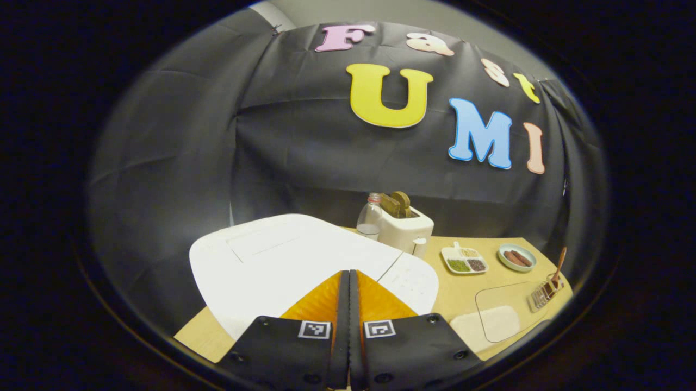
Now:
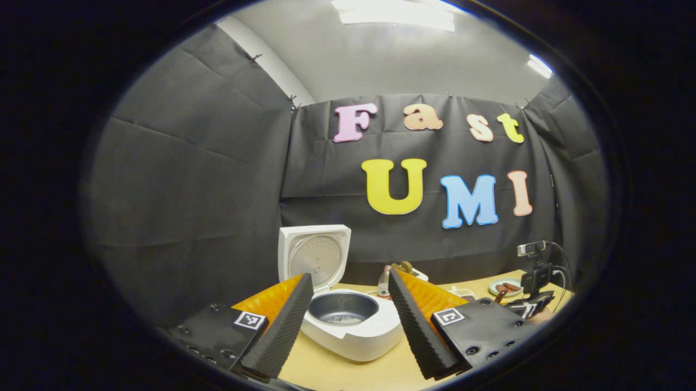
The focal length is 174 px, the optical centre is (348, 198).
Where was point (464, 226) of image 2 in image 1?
[474, 162]
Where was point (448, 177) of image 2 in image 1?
[459, 100]
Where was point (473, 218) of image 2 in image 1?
[485, 154]
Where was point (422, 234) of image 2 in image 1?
[421, 160]
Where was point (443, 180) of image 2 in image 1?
[453, 101]
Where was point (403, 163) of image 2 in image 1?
[403, 72]
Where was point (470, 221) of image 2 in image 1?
[481, 158]
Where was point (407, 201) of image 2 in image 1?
[405, 113]
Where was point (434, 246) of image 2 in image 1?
[434, 180]
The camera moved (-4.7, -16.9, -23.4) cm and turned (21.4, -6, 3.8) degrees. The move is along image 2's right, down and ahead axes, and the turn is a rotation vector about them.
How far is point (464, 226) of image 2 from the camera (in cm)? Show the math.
Same point in image 1: (474, 162)
Lens distortion: too large to triangulate
Depth by eye: about 77.7 cm
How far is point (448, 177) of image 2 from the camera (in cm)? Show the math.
Same point in image 1: (459, 100)
Lens distortion: too large to triangulate
Depth by eye: about 83.2 cm
